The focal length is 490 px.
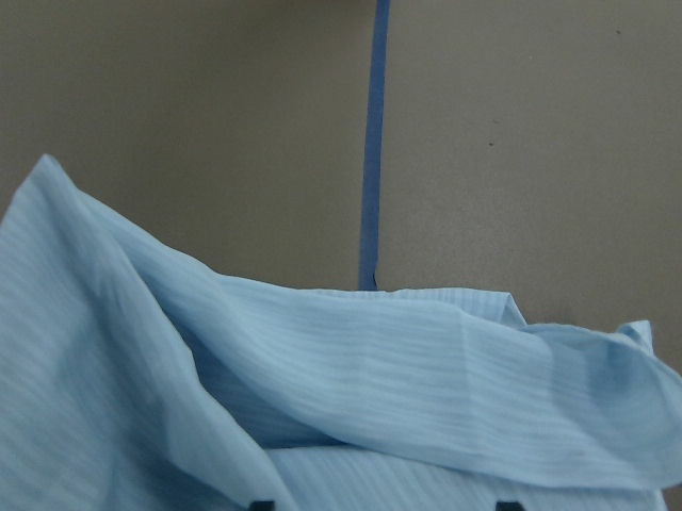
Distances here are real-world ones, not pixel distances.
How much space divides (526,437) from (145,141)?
9.93 inches

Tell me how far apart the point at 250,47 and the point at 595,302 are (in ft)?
0.887

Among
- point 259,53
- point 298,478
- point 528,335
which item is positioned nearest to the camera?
point 298,478

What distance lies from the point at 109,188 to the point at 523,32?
31.4cm

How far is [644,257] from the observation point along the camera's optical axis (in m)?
0.274

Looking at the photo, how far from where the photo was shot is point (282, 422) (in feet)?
0.613

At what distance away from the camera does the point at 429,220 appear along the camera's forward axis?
275 mm

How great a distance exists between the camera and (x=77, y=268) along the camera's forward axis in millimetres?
185

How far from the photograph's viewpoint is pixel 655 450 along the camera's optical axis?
7.21 inches

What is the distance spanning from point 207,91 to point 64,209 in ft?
0.509

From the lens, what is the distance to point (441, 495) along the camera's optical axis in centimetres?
17.7

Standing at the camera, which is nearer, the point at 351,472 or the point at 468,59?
the point at 351,472

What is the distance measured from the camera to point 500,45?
362 mm

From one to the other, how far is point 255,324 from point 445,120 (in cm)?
19.4

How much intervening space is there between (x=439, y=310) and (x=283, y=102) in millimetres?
179

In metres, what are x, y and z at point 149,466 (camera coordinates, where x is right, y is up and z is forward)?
(-0.069, -0.077, 0.177)

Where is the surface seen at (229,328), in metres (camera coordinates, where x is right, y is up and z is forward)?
(-0.043, -0.028, 0.187)

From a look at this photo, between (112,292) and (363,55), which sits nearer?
(112,292)

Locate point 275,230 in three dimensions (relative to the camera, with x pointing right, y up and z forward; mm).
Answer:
(-36, 13, 264)

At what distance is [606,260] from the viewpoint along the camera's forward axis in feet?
0.887

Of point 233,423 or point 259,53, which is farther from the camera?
point 259,53

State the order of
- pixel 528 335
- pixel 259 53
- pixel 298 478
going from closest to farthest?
pixel 298 478 < pixel 528 335 < pixel 259 53

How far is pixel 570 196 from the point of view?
0.293m
